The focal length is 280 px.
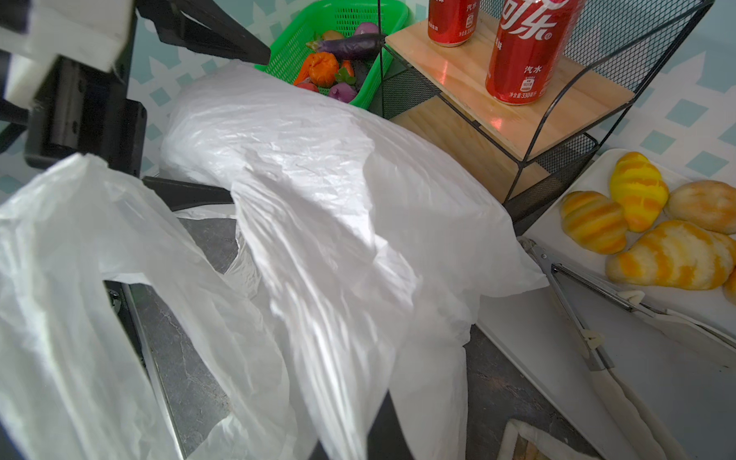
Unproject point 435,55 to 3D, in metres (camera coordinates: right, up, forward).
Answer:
(0.093, 0.227, 0.373)

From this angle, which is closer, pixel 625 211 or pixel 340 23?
pixel 625 211

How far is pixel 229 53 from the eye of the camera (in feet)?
0.600

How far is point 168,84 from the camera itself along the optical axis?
1.849 feet

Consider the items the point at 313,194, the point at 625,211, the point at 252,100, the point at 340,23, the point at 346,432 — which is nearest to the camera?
the point at 346,432

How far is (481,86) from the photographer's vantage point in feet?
1.084

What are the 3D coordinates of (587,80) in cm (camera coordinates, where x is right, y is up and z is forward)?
(25.2, 16.1, 31.4)

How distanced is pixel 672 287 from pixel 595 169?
18.0cm

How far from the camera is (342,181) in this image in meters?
0.096

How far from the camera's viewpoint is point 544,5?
0.223m

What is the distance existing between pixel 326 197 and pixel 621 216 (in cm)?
43.6

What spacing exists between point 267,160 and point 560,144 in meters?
0.307

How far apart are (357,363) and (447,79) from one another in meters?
0.358

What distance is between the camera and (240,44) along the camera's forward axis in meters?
0.170

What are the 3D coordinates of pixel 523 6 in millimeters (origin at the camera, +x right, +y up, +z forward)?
(134, 181, 232)

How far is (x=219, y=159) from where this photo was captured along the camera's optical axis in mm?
127

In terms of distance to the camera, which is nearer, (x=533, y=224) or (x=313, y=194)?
(x=313, y=194)

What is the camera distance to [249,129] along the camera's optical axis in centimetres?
12.8

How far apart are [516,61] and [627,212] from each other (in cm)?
27.3

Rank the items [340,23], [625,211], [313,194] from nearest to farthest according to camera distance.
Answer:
[313,194], [625,211], [340,23]

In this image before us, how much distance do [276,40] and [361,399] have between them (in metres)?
0.698

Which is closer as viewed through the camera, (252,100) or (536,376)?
(252,100)

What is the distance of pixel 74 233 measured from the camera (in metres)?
0.068
